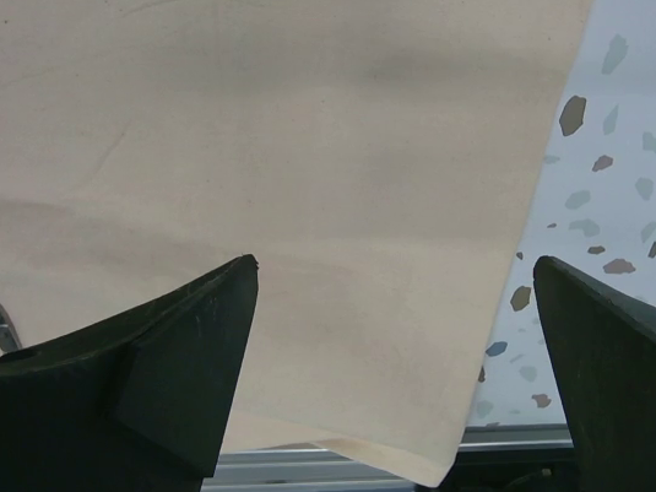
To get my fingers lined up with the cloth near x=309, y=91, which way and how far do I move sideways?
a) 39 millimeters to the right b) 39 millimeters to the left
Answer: b
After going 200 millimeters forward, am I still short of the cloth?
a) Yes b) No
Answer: b
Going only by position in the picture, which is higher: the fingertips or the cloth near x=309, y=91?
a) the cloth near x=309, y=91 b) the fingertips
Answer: a
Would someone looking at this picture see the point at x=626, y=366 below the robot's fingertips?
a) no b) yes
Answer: b
